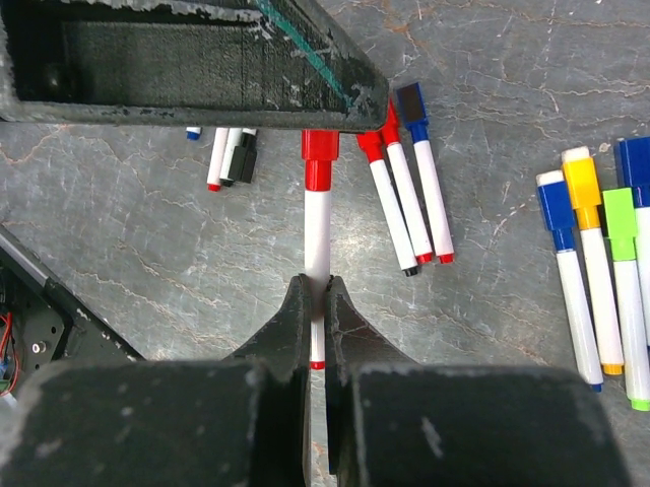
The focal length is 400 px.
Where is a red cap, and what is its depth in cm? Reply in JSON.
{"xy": [369, 141], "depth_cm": 23.5}
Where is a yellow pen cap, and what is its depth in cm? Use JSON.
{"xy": [579, 166], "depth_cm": 19.5}
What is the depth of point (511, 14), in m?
0.218
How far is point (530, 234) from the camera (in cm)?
21.3
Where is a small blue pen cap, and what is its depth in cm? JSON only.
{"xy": [551, 185], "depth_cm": 19.9}
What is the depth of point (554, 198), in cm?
19.9
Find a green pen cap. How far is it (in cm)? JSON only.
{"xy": [616, 200], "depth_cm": 18.8}
